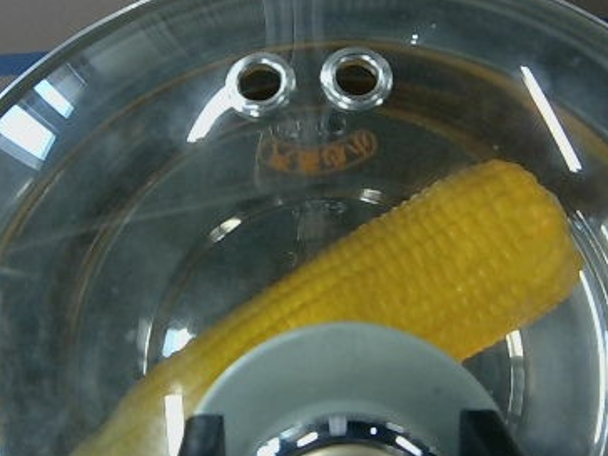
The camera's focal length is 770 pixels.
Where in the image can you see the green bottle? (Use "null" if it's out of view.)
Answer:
null
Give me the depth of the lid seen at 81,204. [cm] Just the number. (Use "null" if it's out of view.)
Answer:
22.8
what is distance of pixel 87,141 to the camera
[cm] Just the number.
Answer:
22.0
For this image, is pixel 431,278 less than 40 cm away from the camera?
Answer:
Yes.
